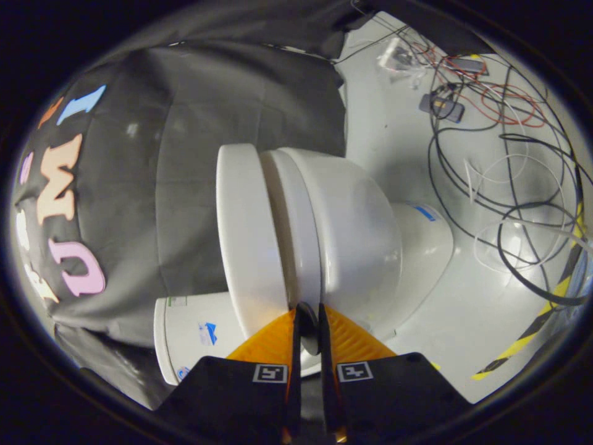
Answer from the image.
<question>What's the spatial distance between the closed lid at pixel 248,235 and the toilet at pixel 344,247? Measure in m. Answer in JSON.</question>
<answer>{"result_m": 0.07}</answer>
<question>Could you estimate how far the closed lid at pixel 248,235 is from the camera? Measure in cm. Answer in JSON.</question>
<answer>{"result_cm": 13}</answer>
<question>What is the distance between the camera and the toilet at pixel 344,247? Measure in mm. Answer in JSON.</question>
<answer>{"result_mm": 150}</answer>
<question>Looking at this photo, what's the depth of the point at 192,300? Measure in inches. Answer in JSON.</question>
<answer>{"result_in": 19}</answer>
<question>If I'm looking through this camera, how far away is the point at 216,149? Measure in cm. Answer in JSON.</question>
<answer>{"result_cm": 61}</answer>
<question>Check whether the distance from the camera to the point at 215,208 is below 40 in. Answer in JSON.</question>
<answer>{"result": true}</answer>
